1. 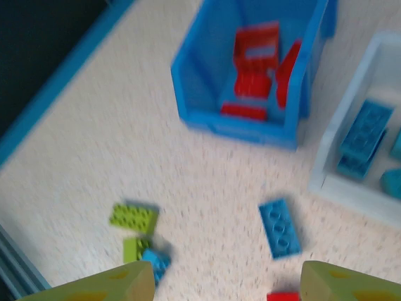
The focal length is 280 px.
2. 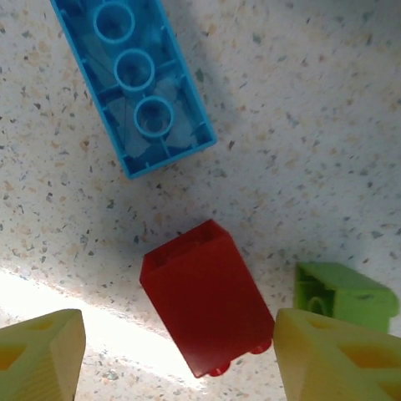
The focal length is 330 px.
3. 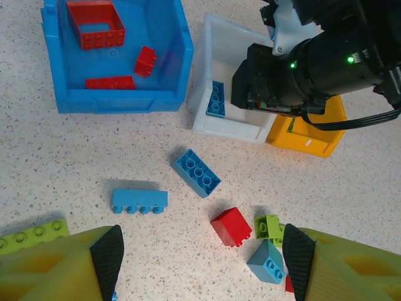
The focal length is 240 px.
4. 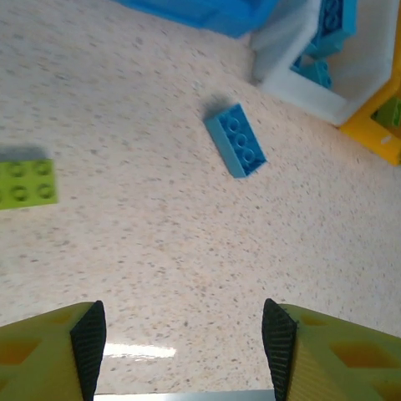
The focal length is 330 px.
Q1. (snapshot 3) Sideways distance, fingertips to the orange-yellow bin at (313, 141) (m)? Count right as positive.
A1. 0.185

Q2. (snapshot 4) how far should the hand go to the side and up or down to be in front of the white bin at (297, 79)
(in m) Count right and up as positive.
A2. (0.105, 0.035)

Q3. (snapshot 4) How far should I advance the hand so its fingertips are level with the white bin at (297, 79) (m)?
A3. 0.260

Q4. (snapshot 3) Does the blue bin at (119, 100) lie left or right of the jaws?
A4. left

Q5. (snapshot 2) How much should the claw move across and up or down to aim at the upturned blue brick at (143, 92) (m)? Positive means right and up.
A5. (-0.011, 0.058)

